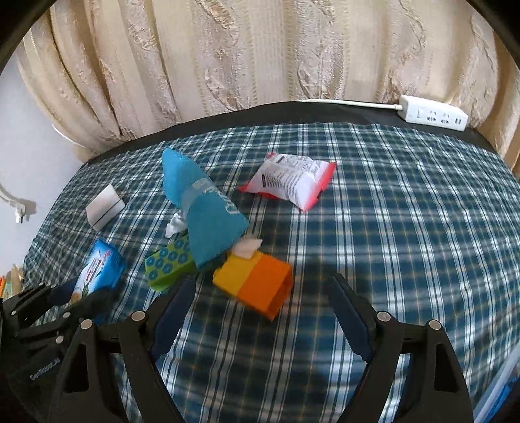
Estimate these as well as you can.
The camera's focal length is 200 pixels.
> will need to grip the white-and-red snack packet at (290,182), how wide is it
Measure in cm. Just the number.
6.2
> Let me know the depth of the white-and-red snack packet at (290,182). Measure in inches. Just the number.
6.5
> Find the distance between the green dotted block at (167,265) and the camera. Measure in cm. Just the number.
14.7
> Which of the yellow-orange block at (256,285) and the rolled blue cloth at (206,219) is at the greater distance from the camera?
rolled blue cloth
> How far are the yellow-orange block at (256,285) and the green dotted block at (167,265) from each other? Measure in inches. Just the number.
3.3
